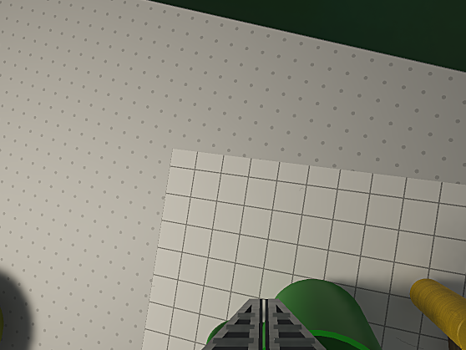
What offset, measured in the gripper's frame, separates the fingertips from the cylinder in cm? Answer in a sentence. Go 11.8 cm right, 4.3 cm down and 3.3 cm forward.
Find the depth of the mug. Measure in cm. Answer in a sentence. Its depth is about 15.1 cm.
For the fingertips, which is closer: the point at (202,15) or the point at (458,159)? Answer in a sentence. Pretty sure it's the point at (458,159).
